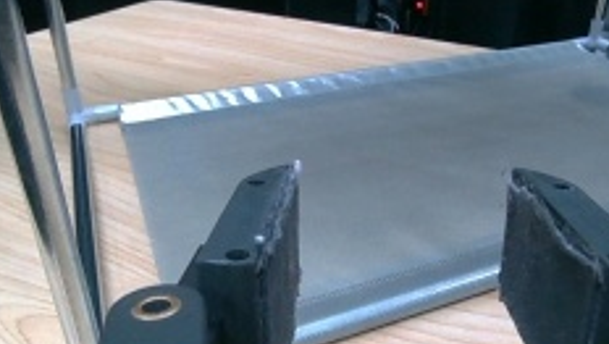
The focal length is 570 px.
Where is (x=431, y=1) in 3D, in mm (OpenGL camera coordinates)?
(448, 595, -1982)

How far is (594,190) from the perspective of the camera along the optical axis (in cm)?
31.4

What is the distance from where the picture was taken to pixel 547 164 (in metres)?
0.345

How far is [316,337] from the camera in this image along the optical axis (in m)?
0.224

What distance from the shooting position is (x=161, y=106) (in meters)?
0.442

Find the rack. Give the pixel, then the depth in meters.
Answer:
(484, 172), 0.339 meters

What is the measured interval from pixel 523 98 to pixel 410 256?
0.227 m

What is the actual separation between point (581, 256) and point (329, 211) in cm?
23.3

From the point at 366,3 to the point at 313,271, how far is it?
170.0 centimetres

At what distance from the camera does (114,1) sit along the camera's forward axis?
1.474 metres

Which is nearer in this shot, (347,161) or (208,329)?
(208,329)

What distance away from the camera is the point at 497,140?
373 mm

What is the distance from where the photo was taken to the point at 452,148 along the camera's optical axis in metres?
0.365

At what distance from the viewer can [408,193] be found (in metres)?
0.320

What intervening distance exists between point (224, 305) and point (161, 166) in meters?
0.293

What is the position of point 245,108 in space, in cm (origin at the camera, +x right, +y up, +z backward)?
(-4.3, 4.6, -43.3)

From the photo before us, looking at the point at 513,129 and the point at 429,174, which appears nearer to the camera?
the point at 429,174

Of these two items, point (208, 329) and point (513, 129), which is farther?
point (513, 129)
